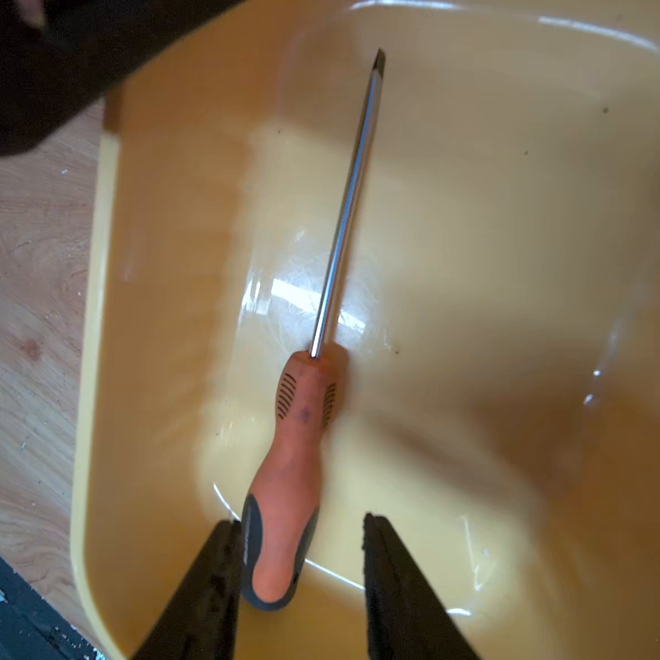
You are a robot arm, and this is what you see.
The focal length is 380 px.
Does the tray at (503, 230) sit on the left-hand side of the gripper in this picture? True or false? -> false
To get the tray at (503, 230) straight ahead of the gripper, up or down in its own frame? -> Move the gripper up.
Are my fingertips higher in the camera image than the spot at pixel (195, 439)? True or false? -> False.
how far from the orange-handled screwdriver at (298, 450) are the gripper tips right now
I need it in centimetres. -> approx 4.9 centimetres
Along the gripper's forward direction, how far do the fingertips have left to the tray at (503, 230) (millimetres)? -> Still 64 millimetres.
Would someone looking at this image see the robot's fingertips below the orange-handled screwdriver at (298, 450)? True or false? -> True.
